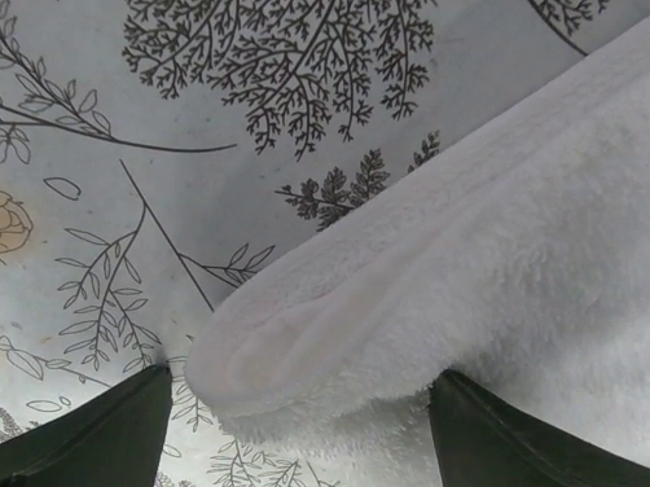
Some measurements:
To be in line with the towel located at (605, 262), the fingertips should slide 6.7 centimeters to the right.
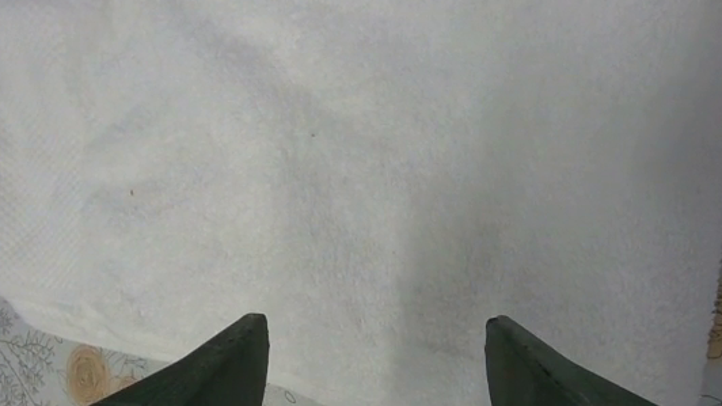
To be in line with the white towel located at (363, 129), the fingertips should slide 0.6 centimeters to the left.
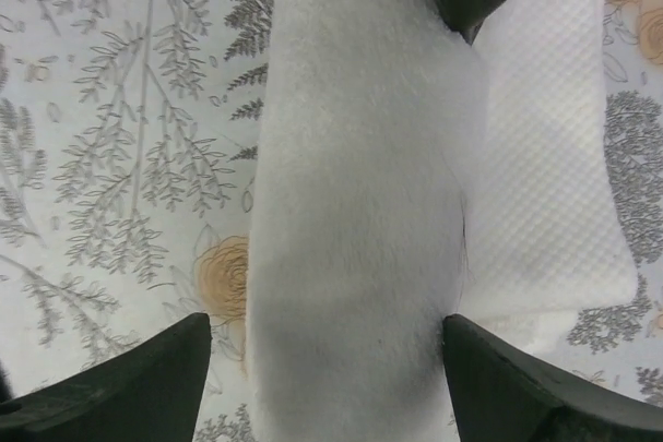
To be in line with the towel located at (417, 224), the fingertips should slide 2.9 centimeters to the right.
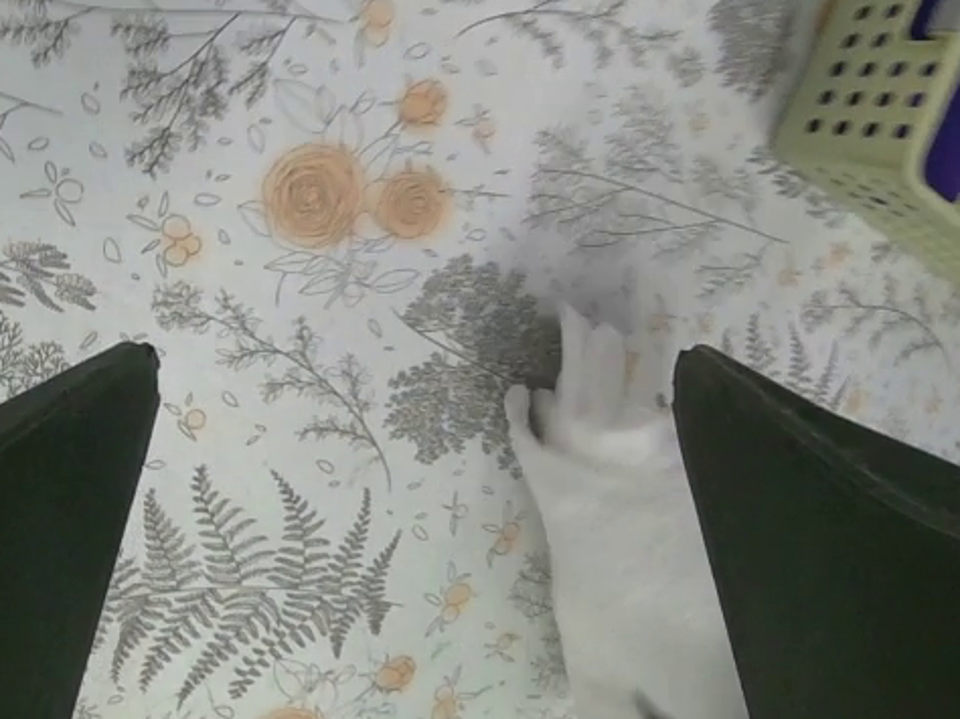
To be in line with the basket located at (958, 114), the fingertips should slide 24.8 centimeters to the right.
